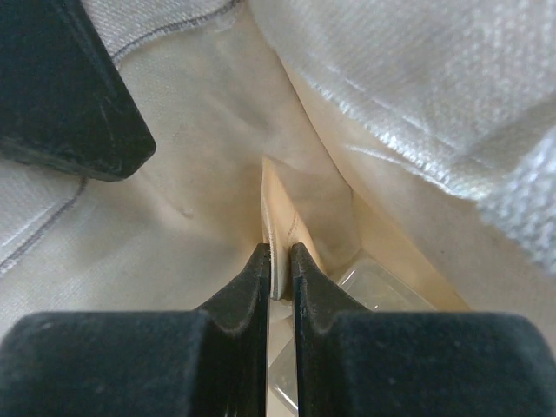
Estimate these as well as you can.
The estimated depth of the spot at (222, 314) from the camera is 8 cm.
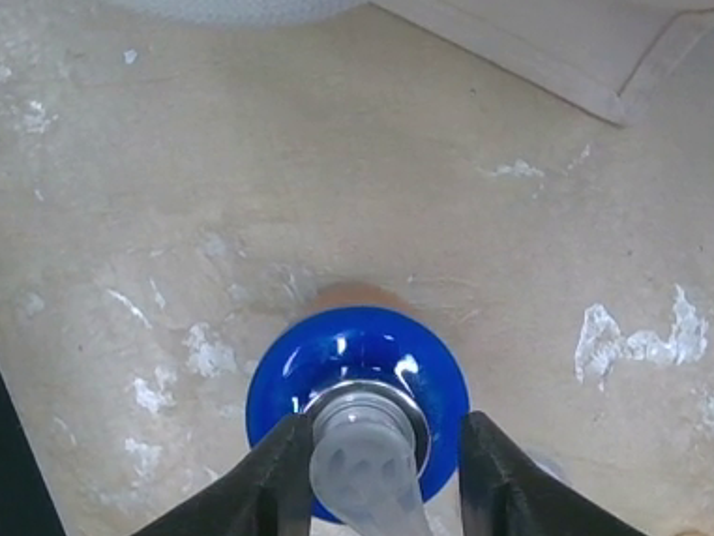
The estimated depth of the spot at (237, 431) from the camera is 31 cm.
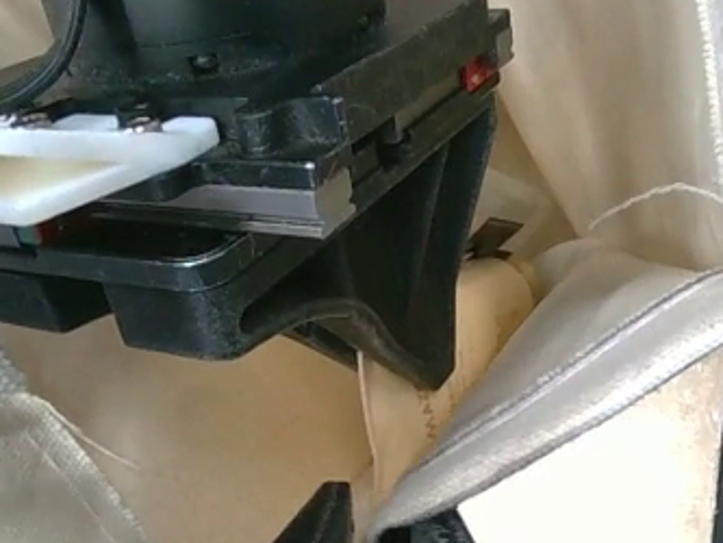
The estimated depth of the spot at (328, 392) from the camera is 25 cm.
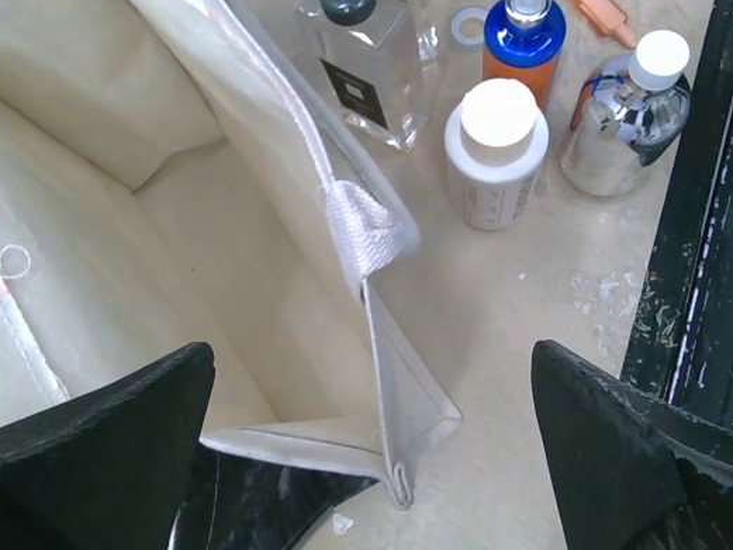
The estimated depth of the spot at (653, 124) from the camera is 35 cm.
